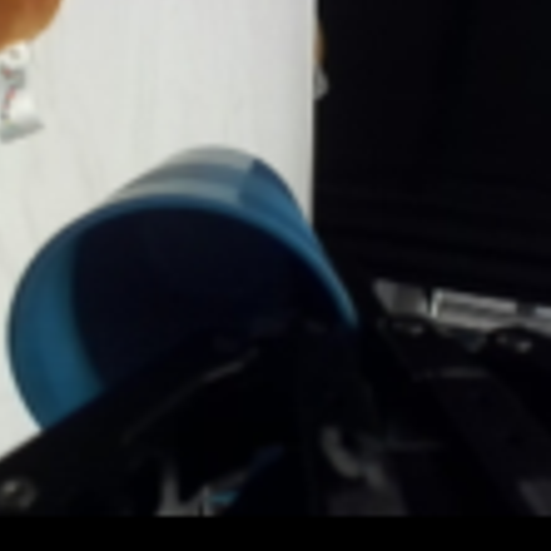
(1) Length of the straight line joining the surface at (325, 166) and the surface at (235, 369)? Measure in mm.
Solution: Roughly 1192 mm.
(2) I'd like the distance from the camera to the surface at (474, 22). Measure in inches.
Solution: Close to 43.9 in.
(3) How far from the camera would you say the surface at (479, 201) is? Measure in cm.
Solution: Looks like 117.4 cm.
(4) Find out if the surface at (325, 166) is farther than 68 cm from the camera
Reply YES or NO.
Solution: YES
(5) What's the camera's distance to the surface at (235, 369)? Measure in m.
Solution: Close to 0.111 m.
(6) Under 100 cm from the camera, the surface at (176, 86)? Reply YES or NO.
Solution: YES
